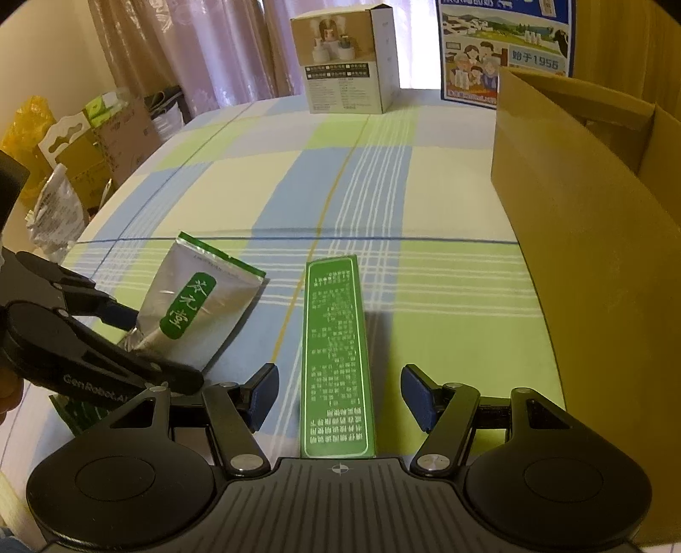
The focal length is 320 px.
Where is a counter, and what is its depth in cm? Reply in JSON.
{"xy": [447, 297], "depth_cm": 22.2}
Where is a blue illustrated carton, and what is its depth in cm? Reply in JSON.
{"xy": [502, 47], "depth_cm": 33.4}
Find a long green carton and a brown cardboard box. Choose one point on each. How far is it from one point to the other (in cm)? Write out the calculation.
Long green carton: at (336, 352), depth ≈ 14.3 cm
Brown cardboard box: at (595, 220), depth ≈ 11.6 cm
Offset in the image plane ≈ 14.2 cm
Depth offset = 14.3 - 11.6 = 2.7 cm
Total distance = sqrt(offset in the image plane^2 + depth offset^2) = sqrt(14.2^2 + 2.7^2) = 14.5 cm
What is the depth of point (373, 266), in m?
0.251
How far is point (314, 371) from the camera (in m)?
0.137
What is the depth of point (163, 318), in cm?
19.2
